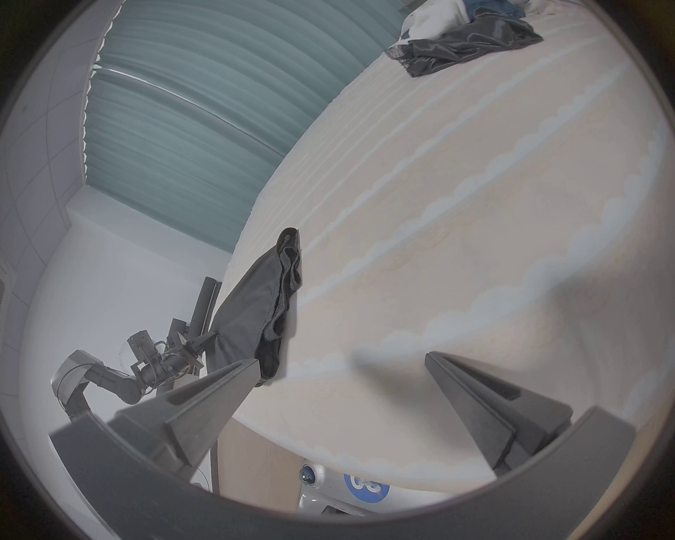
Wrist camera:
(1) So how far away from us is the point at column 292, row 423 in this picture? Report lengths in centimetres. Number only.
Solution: 13.7
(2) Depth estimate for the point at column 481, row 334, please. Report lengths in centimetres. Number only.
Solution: 6.9
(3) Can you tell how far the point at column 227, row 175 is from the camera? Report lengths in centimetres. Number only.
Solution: 151.2
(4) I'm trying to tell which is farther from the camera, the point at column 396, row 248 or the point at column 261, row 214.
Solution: point at column 261, row 214
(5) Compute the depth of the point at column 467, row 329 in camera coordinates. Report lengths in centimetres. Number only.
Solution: 7.5
